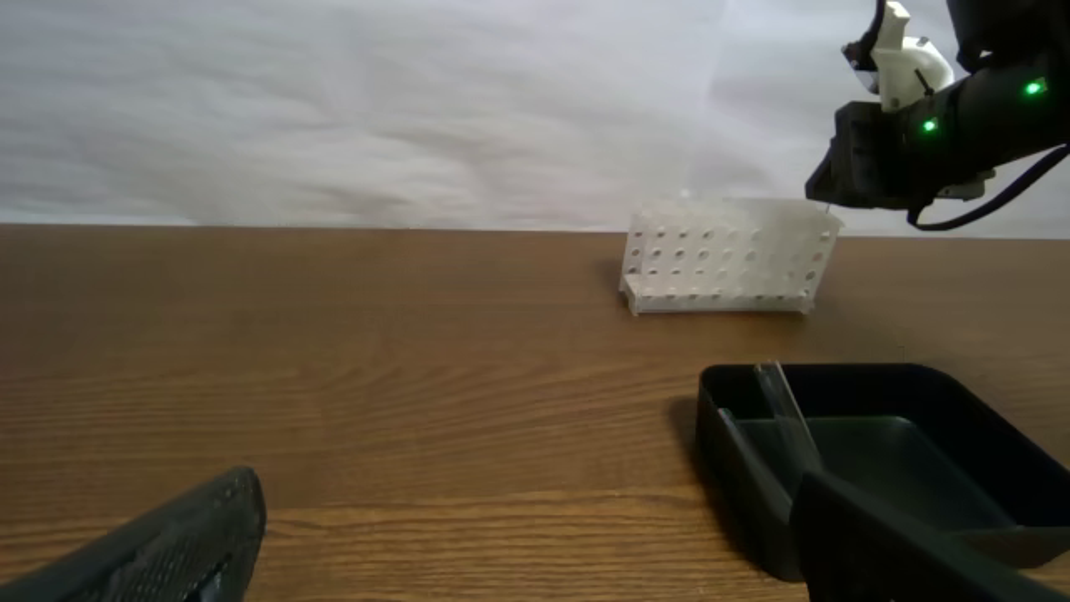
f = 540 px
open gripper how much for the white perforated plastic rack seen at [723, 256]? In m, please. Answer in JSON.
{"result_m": 0.101}

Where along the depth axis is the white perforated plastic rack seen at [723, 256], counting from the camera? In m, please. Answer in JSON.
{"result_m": 0.479}

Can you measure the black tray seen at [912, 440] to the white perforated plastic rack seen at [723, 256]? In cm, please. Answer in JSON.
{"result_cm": 19.7}

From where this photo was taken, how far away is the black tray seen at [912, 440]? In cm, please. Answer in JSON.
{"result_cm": 36.9}

